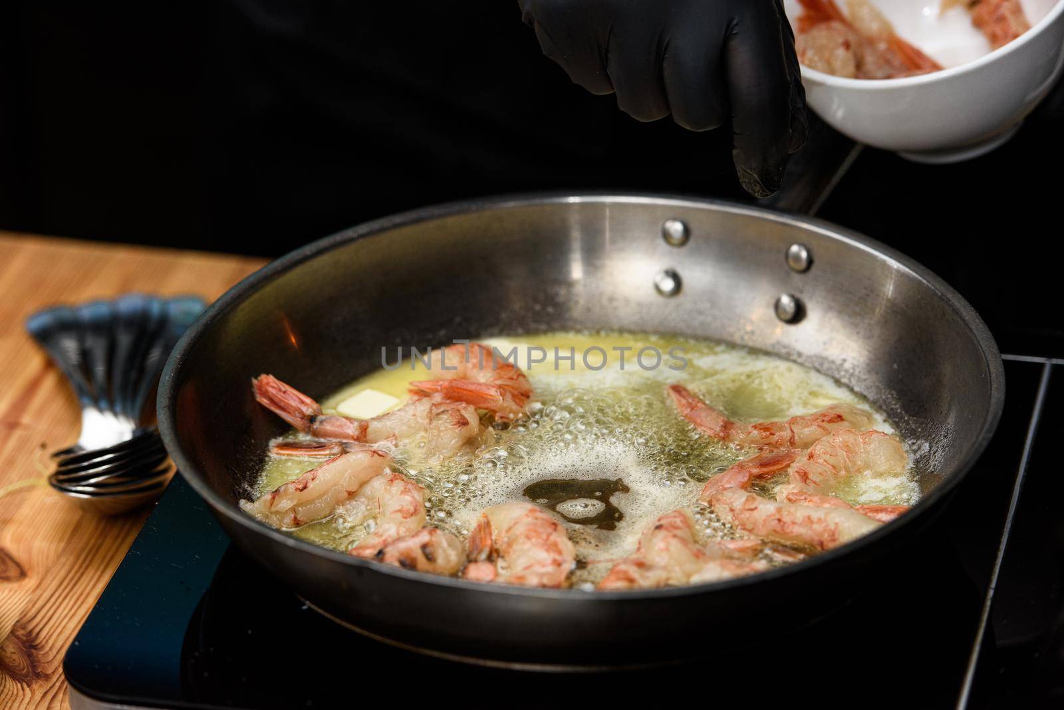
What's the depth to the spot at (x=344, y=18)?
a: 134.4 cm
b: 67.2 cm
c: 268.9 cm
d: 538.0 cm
b: 67.2 cm
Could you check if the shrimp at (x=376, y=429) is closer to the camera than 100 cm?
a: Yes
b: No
a: Yes
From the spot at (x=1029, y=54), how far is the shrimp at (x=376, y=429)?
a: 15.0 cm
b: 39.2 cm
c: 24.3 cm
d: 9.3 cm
c: 24.3 cm
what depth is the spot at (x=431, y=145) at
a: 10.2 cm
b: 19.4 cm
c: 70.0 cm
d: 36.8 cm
c: 70.0 cm
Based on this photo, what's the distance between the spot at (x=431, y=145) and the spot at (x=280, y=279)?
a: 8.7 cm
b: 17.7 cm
b: 17.7 cm
